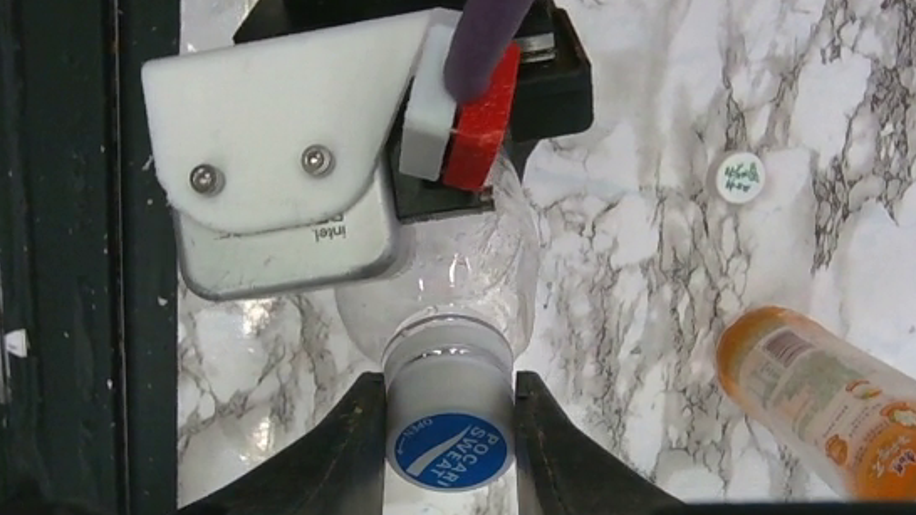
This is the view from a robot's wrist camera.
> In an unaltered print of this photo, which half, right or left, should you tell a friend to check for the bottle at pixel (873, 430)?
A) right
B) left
A)
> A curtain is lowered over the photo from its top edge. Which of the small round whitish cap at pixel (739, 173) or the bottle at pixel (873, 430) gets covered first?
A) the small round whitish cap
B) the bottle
A)
